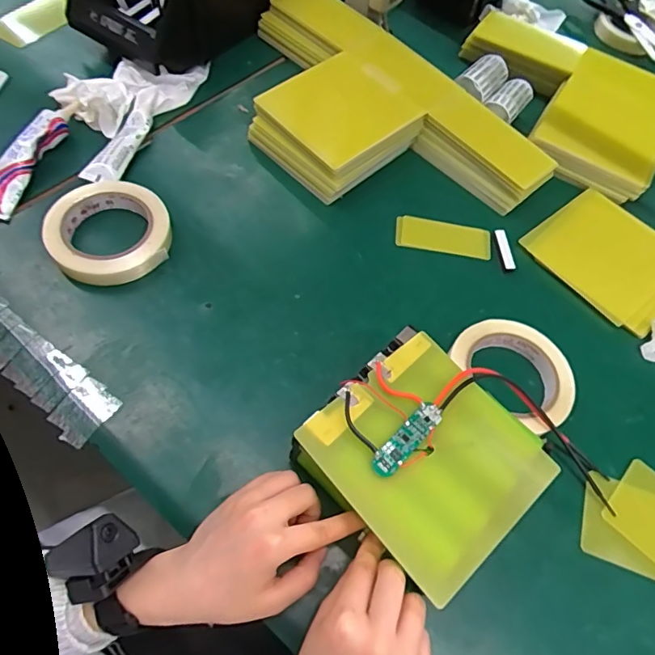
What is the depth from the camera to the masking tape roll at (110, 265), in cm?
49.1
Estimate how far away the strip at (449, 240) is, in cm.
55.2
